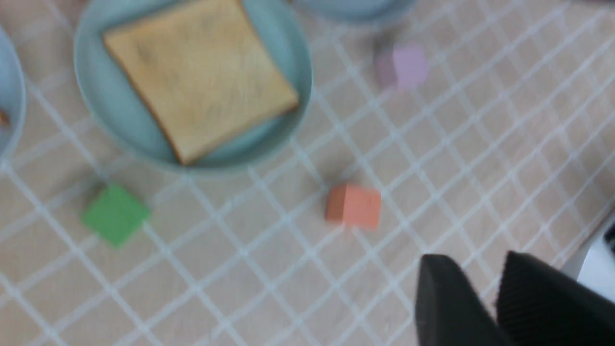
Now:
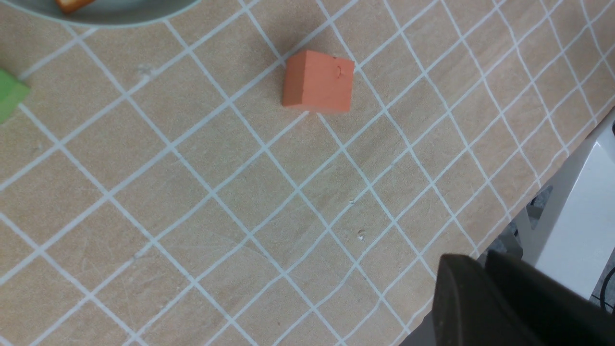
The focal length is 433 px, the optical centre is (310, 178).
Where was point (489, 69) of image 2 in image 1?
[490, 191]
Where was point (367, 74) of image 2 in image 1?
[391, 195]
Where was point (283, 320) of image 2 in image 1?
out of view
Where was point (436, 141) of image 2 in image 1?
[447, 248]
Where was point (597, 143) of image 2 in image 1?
[590, 252]
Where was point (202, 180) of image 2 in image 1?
[263, 278]
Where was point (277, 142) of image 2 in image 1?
[320, 247]
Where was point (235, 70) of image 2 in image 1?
[292, 195]
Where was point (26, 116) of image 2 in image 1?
[147, 230]
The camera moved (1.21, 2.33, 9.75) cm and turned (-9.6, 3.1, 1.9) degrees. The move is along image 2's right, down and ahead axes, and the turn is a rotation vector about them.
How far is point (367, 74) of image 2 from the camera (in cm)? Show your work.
Match in image 1: (391, 195)
Lens distortion: small
Corrected for the turn = (391, 195) rotated by (9.6, -3.1, -1.9) degrees = (367, 120)
Parallax in y = 120 - 74 = 46 px
Pixels from centre = 120 - 178 = -58 px
Depth = (focal length * move down - pixels from centre * move ahead) / parallax = (433 * 2.33 - (-58) * 9.75) / 46 = (1008.89 - (-565.5)) / 46 = 1574.39 / 46 = 34.2 cm
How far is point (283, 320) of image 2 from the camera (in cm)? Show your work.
Match in image 1: out of view, so can't triangulate
Depth: about 32.5 cm
